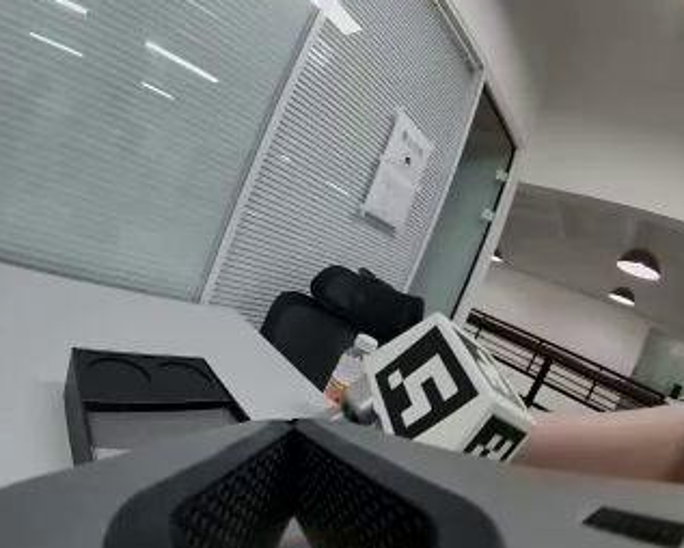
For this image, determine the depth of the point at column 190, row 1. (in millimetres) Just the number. 664
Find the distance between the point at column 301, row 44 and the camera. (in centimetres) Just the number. 94.1
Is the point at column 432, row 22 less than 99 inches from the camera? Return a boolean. True
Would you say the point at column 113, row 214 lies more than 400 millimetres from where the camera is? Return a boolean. True
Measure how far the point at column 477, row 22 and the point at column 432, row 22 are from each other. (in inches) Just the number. 17.9
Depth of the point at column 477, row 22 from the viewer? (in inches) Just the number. 61.7
